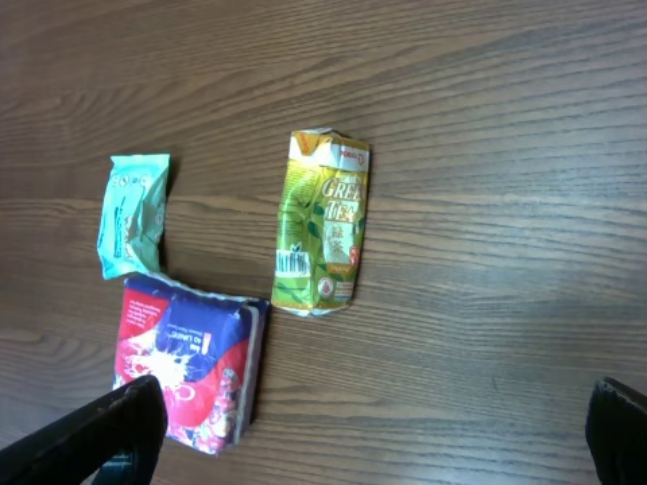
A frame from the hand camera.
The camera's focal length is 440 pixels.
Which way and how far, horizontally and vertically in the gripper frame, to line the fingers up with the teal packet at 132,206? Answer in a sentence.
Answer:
The in-plane displacement from the gripper axis to the teal packet at 132,206 amounts to 235mm to the left and 74mm down.
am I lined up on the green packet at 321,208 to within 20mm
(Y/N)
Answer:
N
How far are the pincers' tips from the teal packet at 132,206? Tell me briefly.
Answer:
About 405mm.
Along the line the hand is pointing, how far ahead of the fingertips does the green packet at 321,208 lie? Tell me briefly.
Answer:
Approximately 233mm.
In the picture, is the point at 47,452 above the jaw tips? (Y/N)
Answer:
N.
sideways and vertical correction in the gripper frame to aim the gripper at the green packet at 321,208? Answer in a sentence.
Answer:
It's 40mm to the left and 42mm down in the gripper's frame.
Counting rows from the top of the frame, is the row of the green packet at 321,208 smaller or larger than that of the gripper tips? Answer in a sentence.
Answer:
The row number is smaller for the green packet at 321,208.
